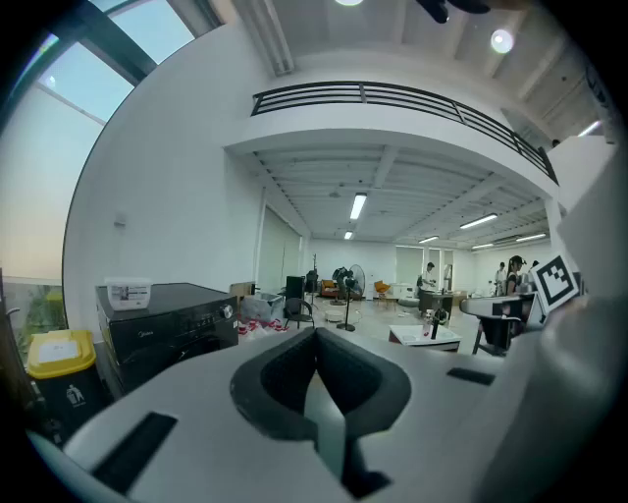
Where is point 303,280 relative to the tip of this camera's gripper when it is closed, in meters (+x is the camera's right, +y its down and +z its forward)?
(-0.199, 0.603, 3.543)

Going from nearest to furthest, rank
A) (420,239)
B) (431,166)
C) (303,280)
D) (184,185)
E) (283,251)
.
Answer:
(184,185)
(431,166)
(303,280)
(283,251)
(420,239)

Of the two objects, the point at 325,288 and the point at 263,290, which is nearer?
the point at 263,290

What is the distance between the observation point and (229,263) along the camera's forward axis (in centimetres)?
187.4

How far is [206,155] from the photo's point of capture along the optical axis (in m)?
1.242

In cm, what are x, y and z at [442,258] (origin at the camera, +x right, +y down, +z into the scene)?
(531.5, 18.9, 488.8)

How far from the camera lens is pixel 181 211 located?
1092mm

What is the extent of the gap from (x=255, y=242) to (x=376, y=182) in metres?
2.333

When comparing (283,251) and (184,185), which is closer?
(184,185)

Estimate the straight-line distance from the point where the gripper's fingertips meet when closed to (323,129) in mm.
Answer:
1763

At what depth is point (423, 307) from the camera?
378.7cm

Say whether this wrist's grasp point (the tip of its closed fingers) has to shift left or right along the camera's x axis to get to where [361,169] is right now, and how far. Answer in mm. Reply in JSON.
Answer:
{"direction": "right", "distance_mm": 812}

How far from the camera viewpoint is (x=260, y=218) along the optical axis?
8.527 feet

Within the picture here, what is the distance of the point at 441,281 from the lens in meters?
4.801

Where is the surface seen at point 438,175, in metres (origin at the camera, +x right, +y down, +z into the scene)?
(2.049, -1.277, 1.797)

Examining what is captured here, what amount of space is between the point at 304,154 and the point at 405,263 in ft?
18.317

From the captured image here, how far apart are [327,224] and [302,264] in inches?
77.95

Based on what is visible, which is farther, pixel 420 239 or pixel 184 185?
pixel 420 239

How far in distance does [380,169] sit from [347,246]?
4.386 meters

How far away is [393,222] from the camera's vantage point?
417.7 cm

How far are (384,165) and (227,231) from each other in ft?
7.635

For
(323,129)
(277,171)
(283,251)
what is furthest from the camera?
(283,251)

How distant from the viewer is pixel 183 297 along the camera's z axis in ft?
1.804

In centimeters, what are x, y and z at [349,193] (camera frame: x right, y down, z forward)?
(81.0, -129.1, 294.0)

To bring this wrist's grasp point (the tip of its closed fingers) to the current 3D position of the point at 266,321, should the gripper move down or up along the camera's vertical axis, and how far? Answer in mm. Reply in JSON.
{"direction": "down", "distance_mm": 878}

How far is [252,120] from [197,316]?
222.0 centimetres

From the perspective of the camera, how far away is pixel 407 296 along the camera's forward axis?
530.1cm
